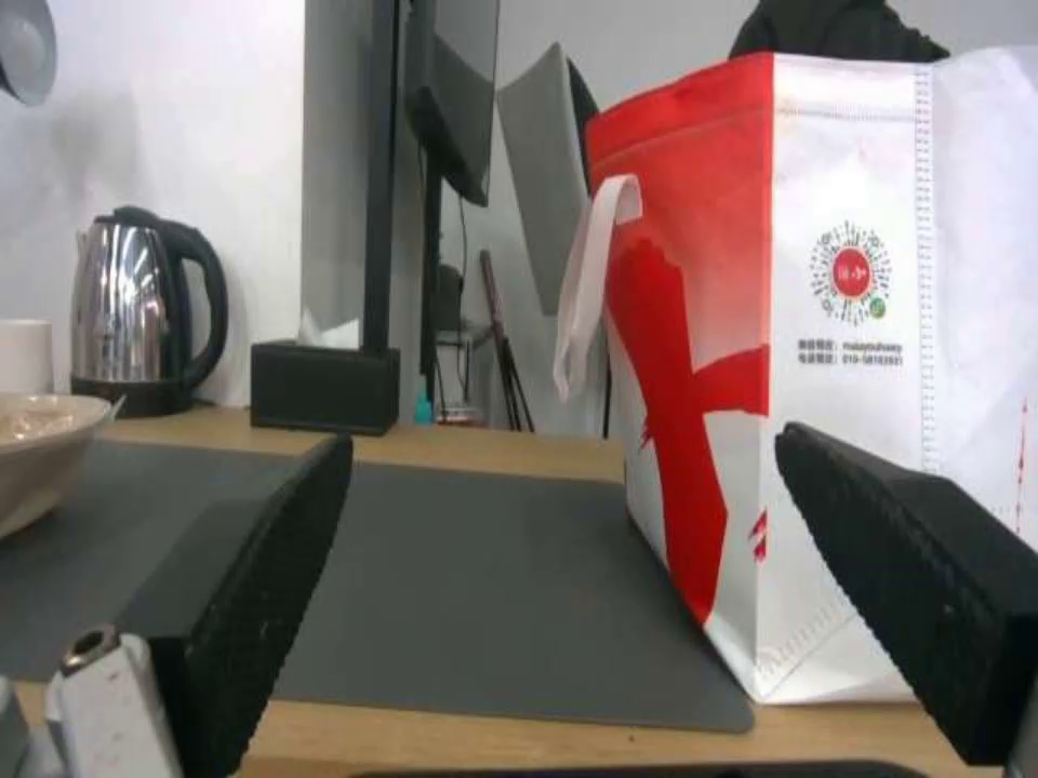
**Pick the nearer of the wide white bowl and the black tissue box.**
The wide white bowl.

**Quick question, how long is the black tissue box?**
Approx. 8.5in.

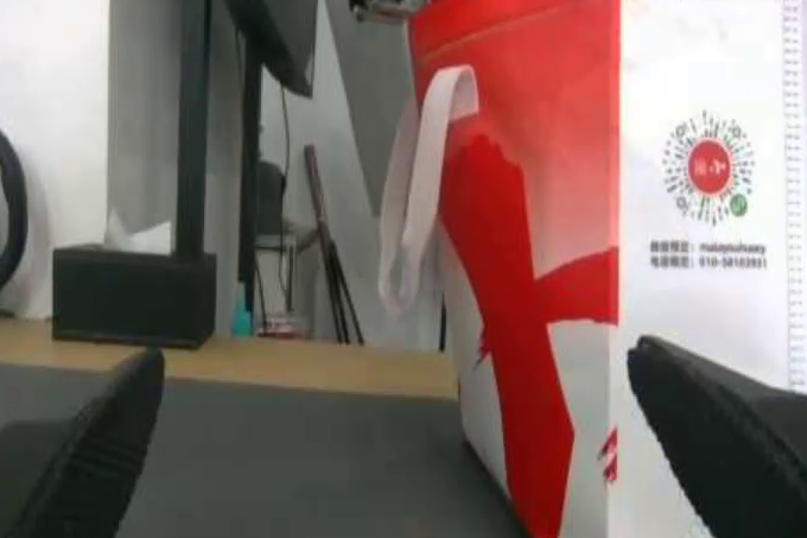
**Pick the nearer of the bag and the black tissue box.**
The bag.

